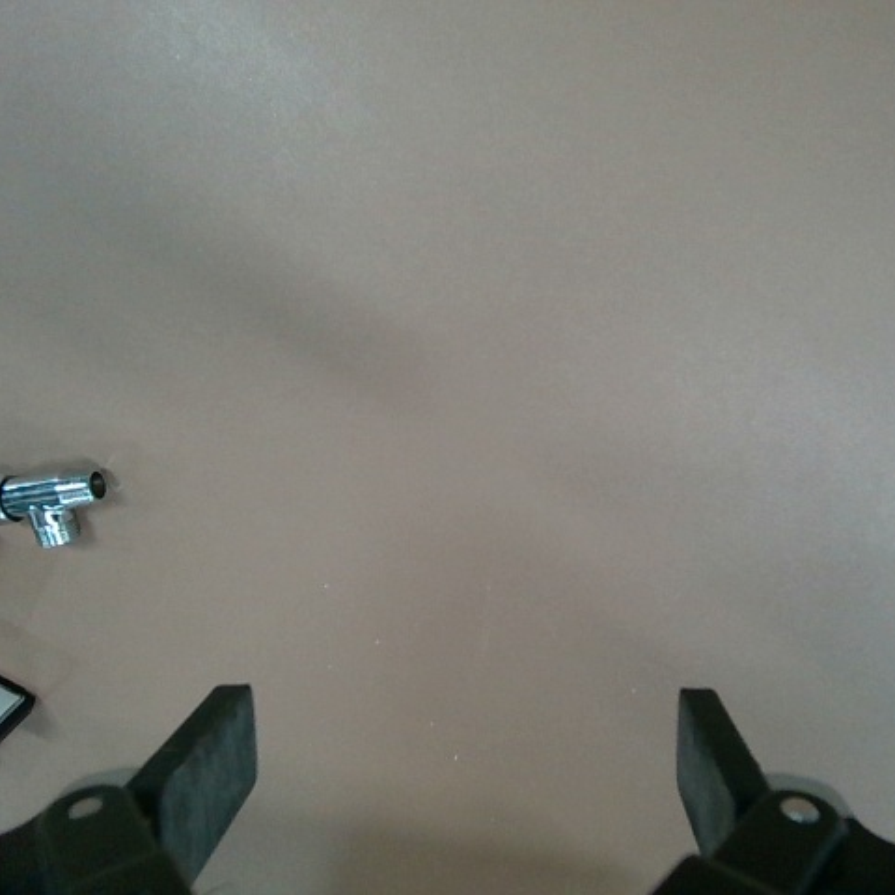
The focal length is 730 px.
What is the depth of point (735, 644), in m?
0.403
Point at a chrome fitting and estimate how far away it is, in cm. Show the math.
Pixel: (47, 502)
Endpoints: (39, 475), (43, 548)
Size in the image = √((43 − 39)² + (548 − 475)²) = 73 px
Actual size ≈ 3.8 cm
Depth = focal length × actual size / size in the image = 730 × 3.8 / 73 = 38.0 cm
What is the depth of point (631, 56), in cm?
33.2
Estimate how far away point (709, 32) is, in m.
0.330
